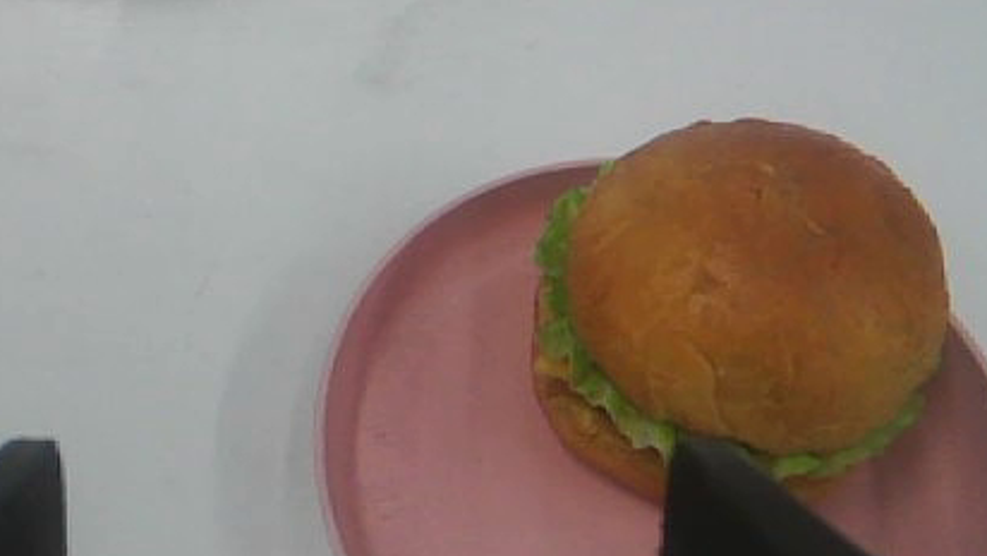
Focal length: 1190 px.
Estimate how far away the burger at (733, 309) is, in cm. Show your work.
True size ~ 11.0 cm
Opposite edges: (537, 312), (949, 306)
Size in the image = sqrt((949 - 537)**2 + (312 - 306)**2) = 412 px
Depth = focal length * true size / size in the image = 1190 * 11.0 / 412 = 31.8 cm
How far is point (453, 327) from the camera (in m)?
0.416
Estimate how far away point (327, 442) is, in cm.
36.7
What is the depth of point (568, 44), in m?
0.513
